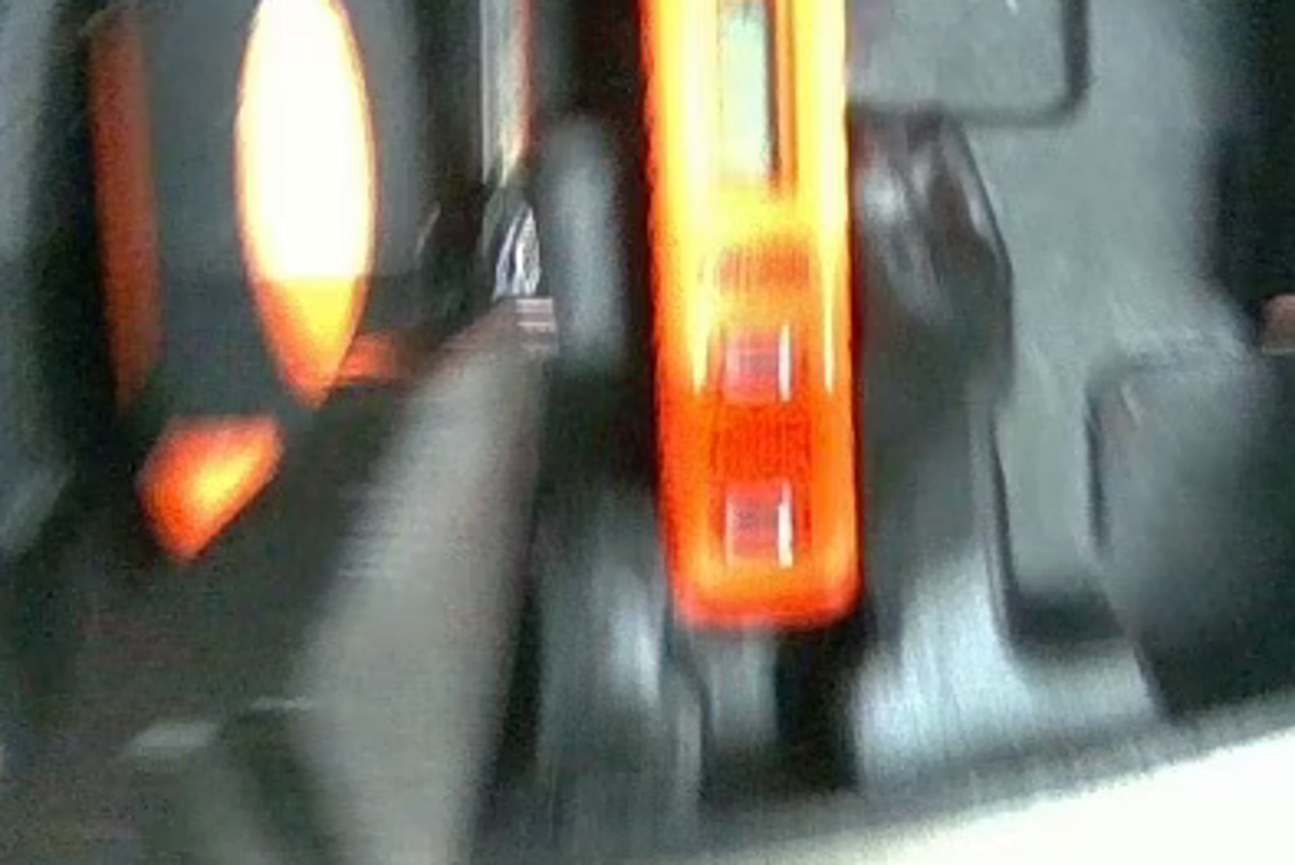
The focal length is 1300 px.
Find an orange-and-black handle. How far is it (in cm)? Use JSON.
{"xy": [254, 57], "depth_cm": 10.3}
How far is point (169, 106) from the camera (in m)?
0.101
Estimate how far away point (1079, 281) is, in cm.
13.4
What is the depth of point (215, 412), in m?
0.101
